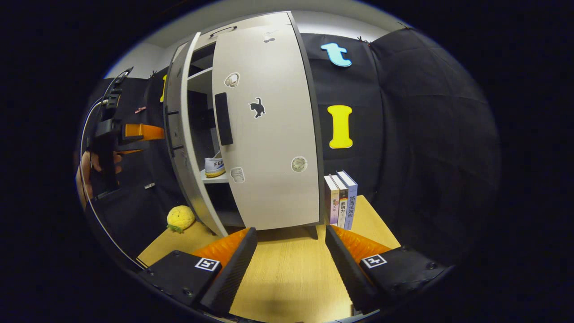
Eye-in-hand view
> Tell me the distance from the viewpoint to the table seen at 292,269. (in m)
0.351 meters.
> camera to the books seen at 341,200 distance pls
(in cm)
The camera is 49.0 centimeters from the books seen at 341,200.
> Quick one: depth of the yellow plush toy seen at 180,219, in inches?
21.0 inches, roughly.
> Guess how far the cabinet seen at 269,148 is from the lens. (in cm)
About 35.1 centimeters.
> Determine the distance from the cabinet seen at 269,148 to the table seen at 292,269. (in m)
The distance is about 0.443 meters.
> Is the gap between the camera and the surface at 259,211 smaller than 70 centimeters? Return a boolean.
true
